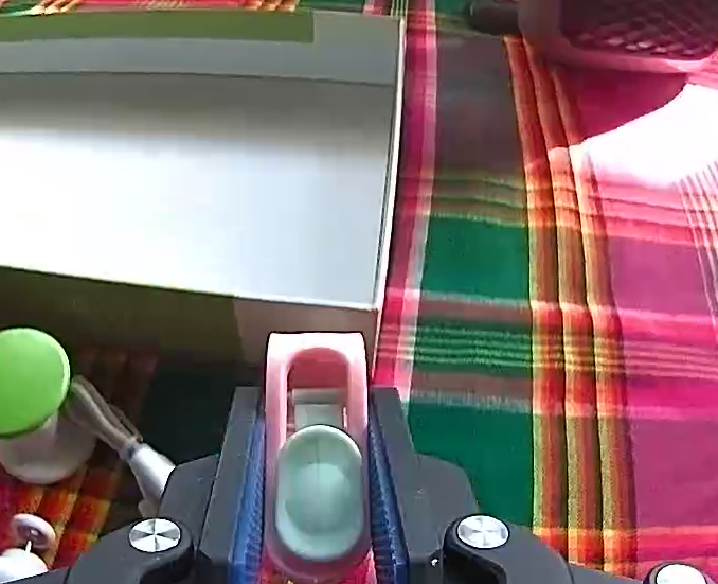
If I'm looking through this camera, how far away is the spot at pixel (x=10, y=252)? Looks like 21.4 cm.
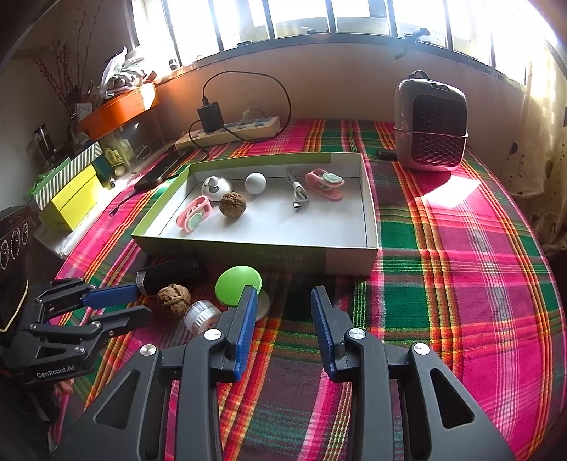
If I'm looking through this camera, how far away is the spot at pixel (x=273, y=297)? Looks like 16.7 cm.
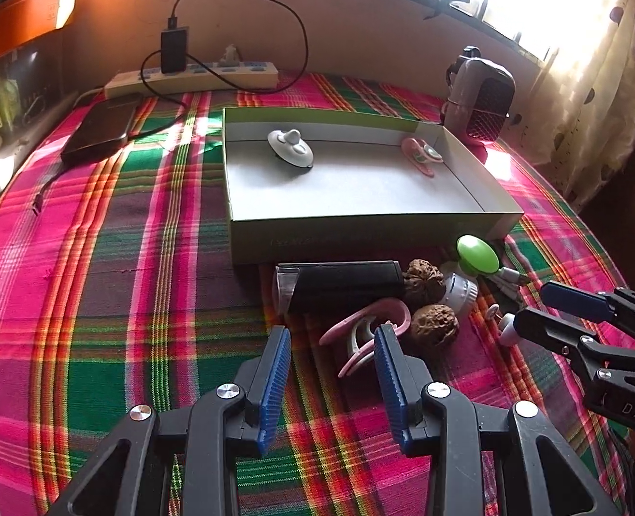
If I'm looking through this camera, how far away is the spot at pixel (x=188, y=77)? Looks like 32.1 cm.
